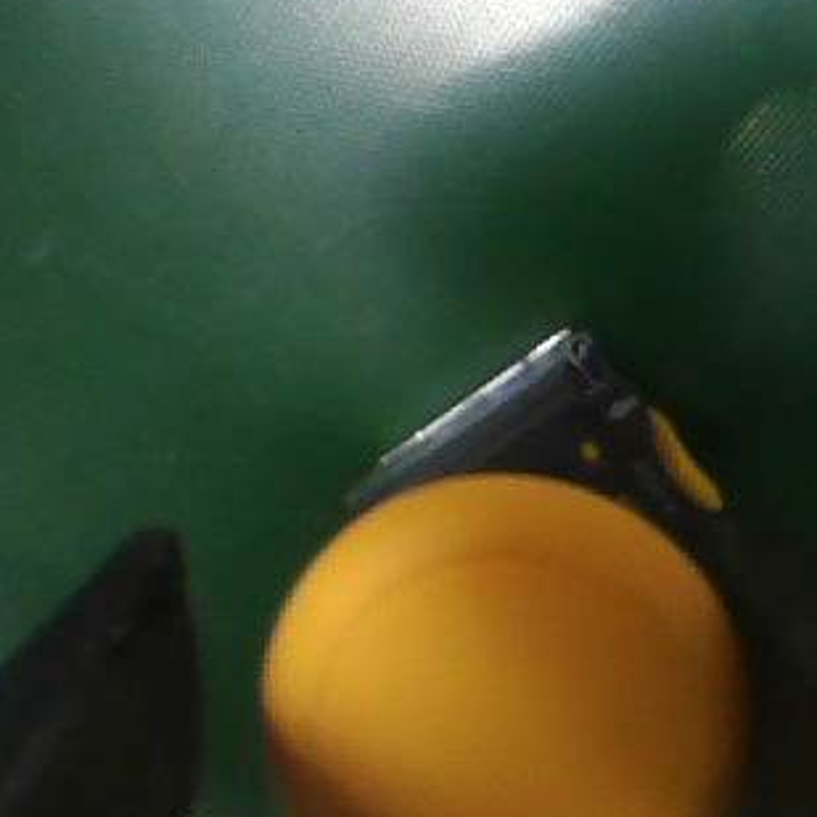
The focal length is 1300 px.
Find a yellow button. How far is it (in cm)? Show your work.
Position in the image: (506, 675)
Endpoints: (265, 704), (741, 704)
Size in pixels = 741 − 265 = 476 px
Real size ≈ 4.0 cm
Distance = focal length × real size ÷ size in pixels = 1300 × 4.0 ÷ 476 = 10.9 cm
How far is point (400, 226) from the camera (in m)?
0.169
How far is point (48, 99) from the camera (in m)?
0.172
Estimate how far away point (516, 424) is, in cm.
16.6
